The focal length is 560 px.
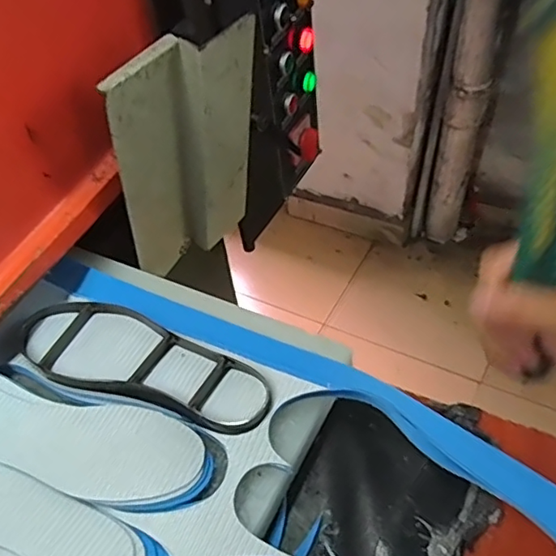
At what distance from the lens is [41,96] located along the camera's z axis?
1.691ft

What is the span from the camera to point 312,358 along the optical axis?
518 mm

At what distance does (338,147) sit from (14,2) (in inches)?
56.21

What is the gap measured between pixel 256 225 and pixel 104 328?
0.375 m

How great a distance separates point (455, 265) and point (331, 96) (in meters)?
0.716

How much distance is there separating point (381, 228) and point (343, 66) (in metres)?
0.590

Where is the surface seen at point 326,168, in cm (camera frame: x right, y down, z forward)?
(15.5, -35.6, 190.7)

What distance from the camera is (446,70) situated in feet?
5.173

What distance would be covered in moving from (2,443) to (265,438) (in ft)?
0.785

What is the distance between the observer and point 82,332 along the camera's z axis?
1.824 ft

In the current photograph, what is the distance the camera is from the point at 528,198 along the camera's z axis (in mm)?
1850

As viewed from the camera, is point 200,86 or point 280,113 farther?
point 280,113

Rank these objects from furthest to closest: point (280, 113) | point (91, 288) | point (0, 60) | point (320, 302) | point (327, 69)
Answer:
point (320, 302), point (327, 69), point (280, 113), point (91, 288), point (0, 60)

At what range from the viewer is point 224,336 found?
54.1cm

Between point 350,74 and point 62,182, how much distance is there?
1.231 m

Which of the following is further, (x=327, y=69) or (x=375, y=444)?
(x=327, y=69)

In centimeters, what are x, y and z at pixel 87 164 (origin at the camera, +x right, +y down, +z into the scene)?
(-20.3, -11.9, 59.0)

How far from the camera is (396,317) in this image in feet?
6.054

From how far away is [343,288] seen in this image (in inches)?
76.88

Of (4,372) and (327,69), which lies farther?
(327,69)

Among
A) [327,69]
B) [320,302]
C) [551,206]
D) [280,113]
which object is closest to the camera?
[551,206]

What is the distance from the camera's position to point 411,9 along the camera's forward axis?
1.468m

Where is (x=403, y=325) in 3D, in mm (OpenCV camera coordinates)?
(399, 158, 1823)
